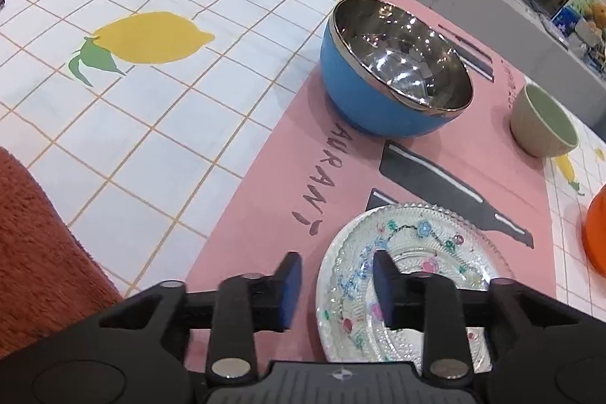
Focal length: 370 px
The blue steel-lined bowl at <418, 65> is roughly 10.8 cm across.
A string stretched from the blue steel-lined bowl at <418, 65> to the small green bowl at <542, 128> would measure 16.6 cm.
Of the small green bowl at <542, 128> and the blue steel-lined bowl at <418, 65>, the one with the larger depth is the small green bowl.
